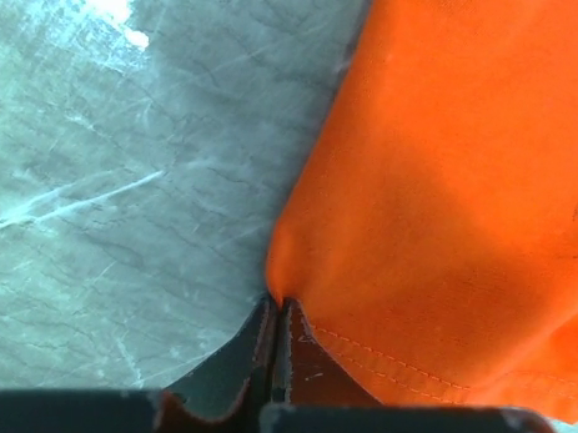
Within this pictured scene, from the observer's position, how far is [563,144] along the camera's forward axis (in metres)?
0.124

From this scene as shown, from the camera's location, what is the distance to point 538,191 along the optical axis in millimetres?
131

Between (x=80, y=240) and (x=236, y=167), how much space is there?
0.155 ft

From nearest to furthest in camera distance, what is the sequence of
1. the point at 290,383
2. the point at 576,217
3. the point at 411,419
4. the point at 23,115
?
the point at 411,419
the point at 290,383
the point at 23,115
the point at 576,217

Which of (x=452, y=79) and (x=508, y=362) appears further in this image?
(x=508, y=362)

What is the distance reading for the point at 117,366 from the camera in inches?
6.30

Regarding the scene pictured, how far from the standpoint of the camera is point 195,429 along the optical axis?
0.040m

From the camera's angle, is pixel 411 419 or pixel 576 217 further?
pixel 576 217

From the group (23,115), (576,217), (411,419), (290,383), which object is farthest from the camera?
(576,217)

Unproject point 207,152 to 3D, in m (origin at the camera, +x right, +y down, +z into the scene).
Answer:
(-0.020, -0.015, 0.121)

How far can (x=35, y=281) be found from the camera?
0.453ft

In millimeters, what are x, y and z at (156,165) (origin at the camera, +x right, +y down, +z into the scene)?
(-32, -12, 122)

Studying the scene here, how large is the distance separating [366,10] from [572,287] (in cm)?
10.0

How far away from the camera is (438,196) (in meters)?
0.130

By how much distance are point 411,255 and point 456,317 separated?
0.027 m

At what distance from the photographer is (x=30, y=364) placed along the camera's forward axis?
0.512 feet

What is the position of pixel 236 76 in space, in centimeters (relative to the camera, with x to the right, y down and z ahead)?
(-1.2, -3.1, 11.1)

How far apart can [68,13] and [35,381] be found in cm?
12.0

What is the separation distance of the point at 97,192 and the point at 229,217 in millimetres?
33

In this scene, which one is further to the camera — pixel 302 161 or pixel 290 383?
pixel 302 161

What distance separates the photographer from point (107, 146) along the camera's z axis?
0.118m

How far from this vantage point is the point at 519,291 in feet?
0.468
